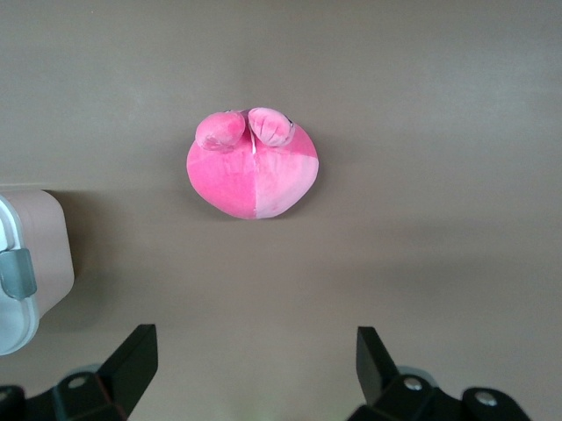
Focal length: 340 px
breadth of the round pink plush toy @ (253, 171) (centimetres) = 18.4
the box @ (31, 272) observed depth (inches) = 17.4
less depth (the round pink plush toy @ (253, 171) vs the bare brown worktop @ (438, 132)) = round pink plush toy
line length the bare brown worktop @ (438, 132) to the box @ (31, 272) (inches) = 24.9
